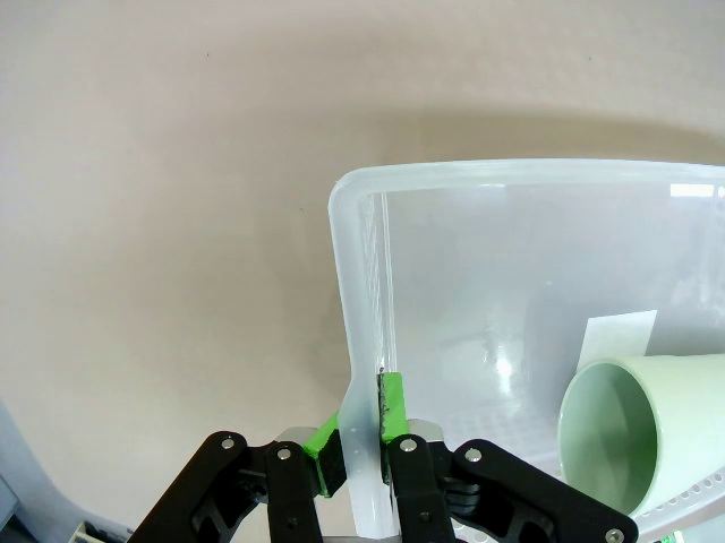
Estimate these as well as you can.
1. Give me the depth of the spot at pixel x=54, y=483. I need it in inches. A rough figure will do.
Its depth is about 14 in.
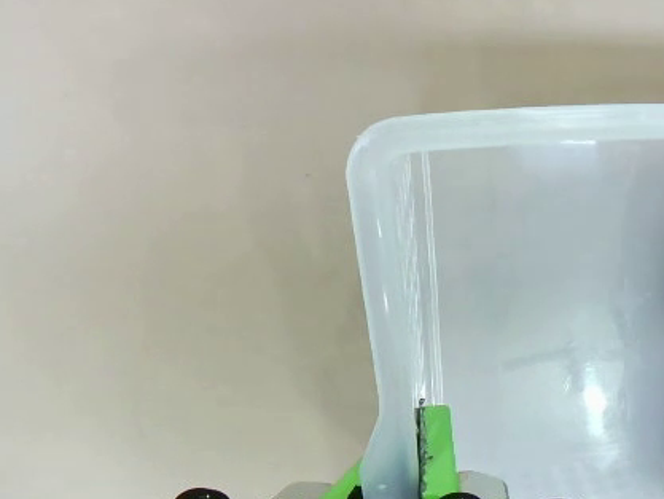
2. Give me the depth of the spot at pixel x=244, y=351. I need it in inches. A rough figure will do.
Its depth is about 9 in.
